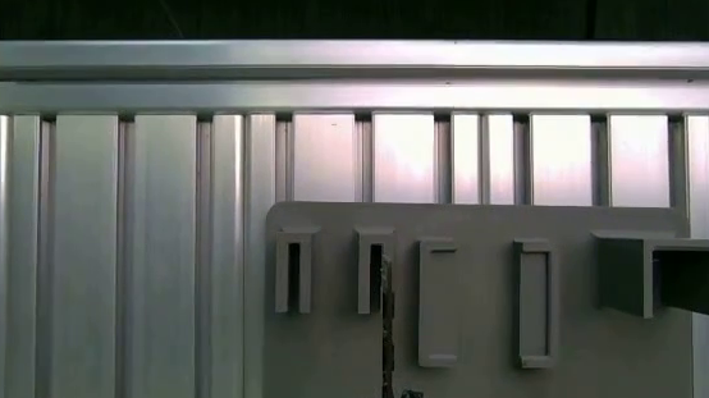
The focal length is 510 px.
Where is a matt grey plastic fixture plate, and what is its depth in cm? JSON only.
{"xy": [533, 361], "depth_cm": 22.9}
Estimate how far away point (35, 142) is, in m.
0.249
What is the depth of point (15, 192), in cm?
24.8
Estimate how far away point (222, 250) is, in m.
0.248
